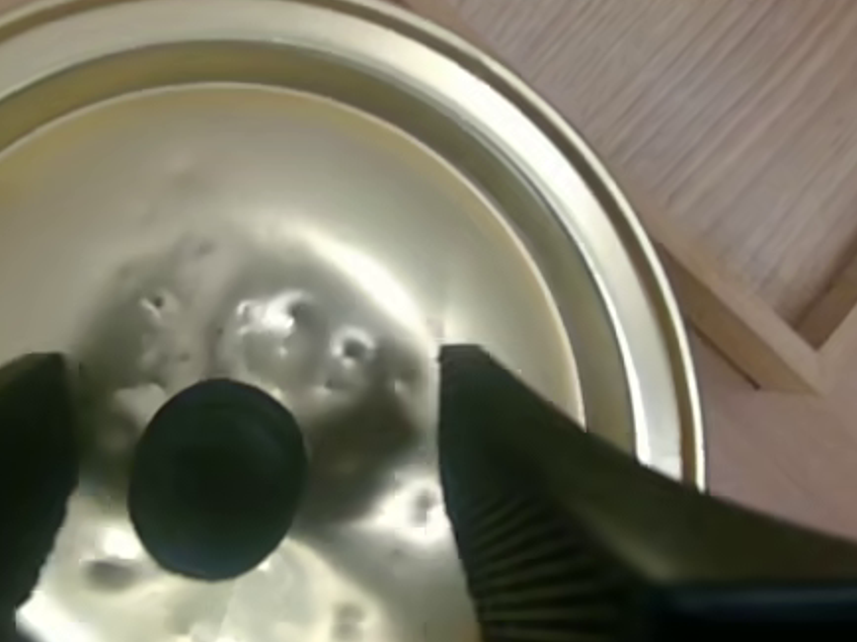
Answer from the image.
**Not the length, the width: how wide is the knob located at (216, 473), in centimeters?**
Around 2.5 cm, I'd say.

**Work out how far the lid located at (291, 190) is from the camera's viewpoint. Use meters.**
That's 0.140 m.

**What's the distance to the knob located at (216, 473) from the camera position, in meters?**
About 0.109 m.

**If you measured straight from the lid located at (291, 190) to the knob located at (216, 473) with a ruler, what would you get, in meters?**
That's roughly 0.052 m.

